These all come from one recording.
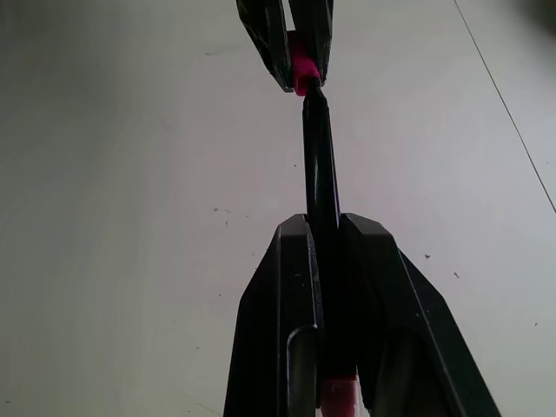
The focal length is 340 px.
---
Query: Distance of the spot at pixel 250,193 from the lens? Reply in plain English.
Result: About 21.2 centimeters from the camera.
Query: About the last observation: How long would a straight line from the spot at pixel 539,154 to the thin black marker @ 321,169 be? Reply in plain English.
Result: It comes to 28.7 centimeters.
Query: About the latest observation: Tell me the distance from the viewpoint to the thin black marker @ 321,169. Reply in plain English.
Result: The depth is 9.8 centimeters.
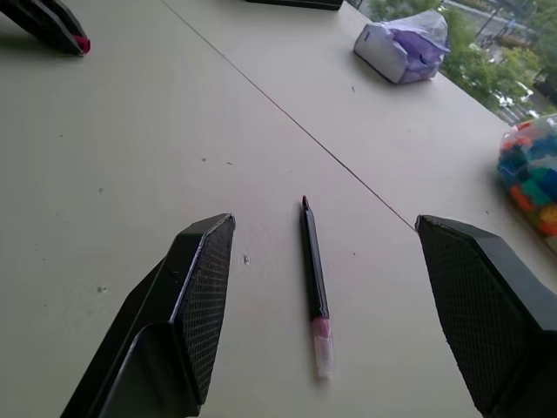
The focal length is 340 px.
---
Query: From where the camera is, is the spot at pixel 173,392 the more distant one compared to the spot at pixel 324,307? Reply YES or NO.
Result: NO
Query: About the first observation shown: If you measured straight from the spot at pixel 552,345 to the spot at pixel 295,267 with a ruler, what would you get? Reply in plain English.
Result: 22.7 centimeters
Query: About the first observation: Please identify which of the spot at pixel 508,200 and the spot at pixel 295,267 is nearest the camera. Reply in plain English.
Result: The spot at pixel 295,267 sits closer.
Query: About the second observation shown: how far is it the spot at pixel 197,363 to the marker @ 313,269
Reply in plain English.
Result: Roughly 17.4 centimeters.
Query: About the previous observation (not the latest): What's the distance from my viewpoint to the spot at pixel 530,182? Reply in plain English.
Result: About 27.0 centimeters from the camera.
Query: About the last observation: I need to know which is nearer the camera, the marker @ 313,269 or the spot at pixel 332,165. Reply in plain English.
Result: It's the marker @ 313,269.
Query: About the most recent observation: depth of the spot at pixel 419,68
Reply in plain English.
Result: The depth is 50.0 centimeters.
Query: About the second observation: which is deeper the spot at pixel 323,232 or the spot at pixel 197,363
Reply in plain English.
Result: The spot at pixel 323,232, I'd say.
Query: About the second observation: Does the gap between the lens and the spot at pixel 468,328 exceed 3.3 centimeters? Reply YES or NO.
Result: YES
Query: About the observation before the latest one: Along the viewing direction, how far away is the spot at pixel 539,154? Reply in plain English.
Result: The camera is 28.8 centimeters from the spot at pixel 539,154.
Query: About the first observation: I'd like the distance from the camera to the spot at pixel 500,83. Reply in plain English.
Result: Roughly 32.2 centimeters from the viewpoint.
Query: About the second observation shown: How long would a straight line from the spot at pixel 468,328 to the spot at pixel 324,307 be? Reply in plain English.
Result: roughly 14.9 centimeters
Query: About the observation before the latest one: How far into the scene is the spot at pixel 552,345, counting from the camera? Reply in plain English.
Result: Roughly 20.6 centimeters from the viewpoint.
